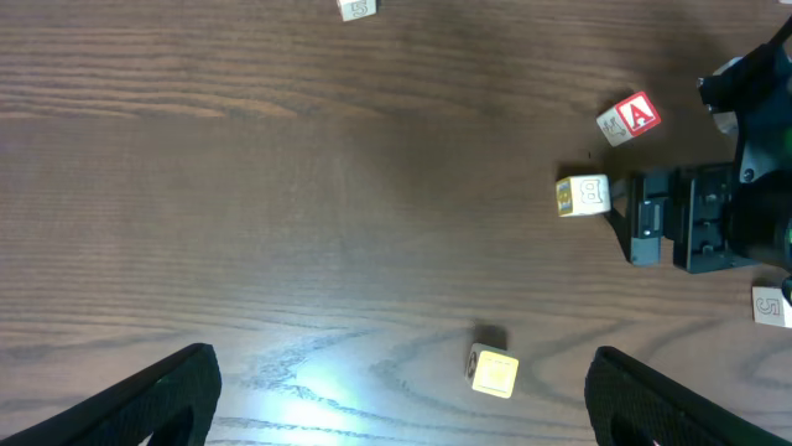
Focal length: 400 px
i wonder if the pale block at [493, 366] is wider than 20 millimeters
yes
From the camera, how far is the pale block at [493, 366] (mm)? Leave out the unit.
303
